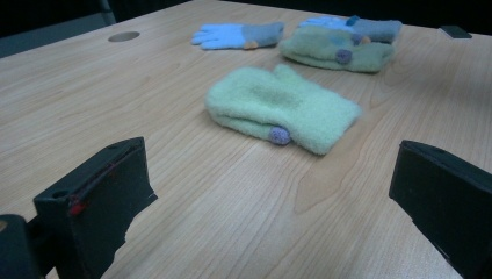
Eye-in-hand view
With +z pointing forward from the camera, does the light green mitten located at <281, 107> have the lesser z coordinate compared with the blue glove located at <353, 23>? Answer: yes
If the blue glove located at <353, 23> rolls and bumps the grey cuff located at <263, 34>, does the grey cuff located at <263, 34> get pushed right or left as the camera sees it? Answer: left
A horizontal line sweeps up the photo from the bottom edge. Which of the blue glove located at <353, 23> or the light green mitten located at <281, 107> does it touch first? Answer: the light green mitten
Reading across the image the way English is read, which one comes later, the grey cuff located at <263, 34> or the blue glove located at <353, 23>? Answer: the blue glove
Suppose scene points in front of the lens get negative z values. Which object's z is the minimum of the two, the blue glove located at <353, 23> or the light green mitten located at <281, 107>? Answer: the blue glove
